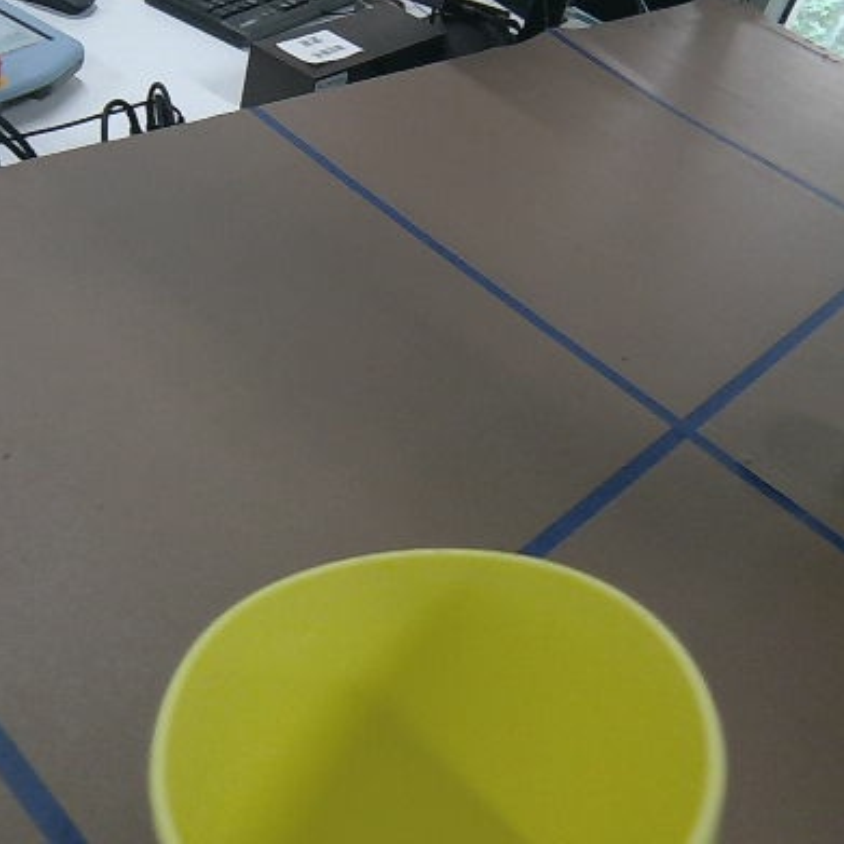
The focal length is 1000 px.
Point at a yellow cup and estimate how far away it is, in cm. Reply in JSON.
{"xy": [590, 715], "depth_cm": 17.1}
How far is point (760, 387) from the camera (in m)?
0.636
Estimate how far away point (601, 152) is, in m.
0.843
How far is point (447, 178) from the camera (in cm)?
75.1
